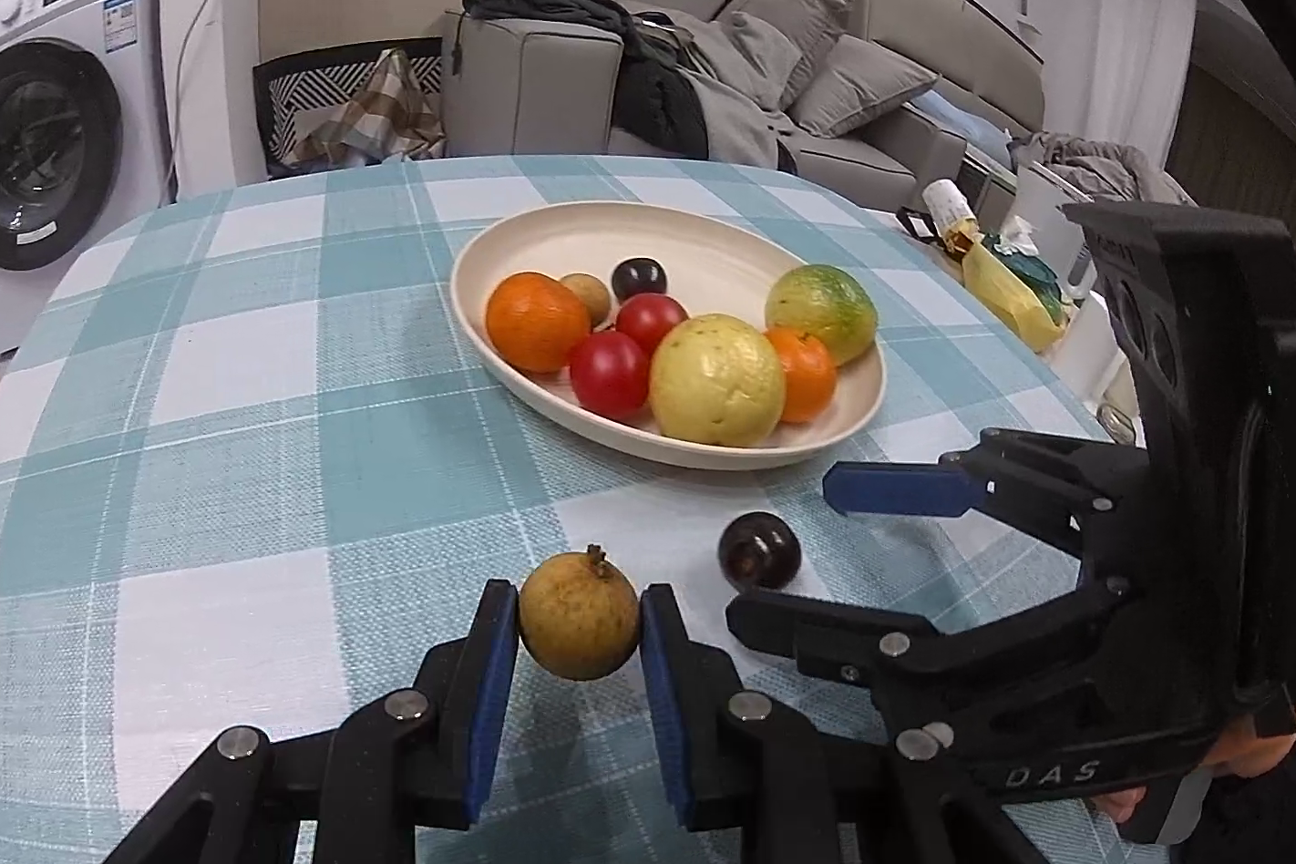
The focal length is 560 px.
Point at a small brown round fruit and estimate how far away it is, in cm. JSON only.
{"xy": [575, 603], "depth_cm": 10.9}
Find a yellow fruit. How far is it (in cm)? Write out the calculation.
Pixel: (717, 376)
Edges: (651, 371), (785, 387)
Size in pixels = sqrt((785 - 651)^2 + (387 - 371)^2) = 135 px
Actual size ≈ 4.4 cm
Depth = focal length * actual size / size in pixels = 560 * 4.4 / 135 = 18.3 cm
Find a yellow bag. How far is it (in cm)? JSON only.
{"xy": [991, 282], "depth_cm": 52.9}
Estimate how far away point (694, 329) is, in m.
0.176
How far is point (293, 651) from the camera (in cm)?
13.4
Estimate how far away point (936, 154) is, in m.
1.181
